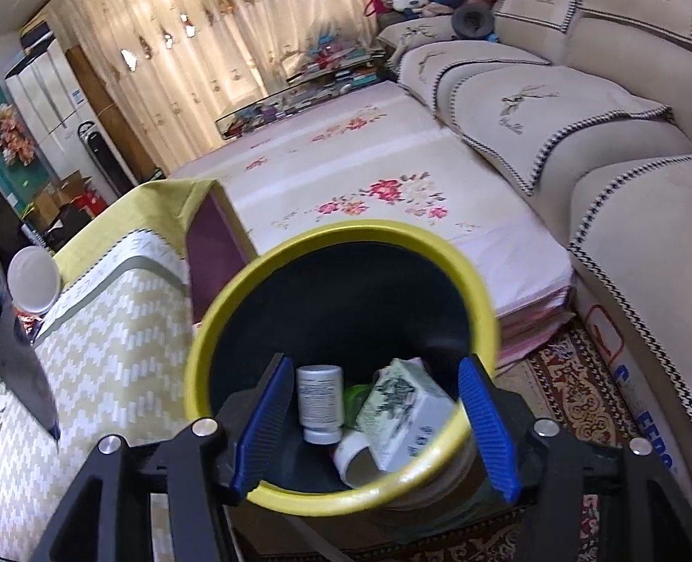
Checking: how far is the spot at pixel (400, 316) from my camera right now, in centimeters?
32.0cm
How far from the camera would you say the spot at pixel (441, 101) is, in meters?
1.192m
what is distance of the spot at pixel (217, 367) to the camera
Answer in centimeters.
26.7cm
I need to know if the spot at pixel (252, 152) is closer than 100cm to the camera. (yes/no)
no
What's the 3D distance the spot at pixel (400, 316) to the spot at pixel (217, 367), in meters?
0.173m
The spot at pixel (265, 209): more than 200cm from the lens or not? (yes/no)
no
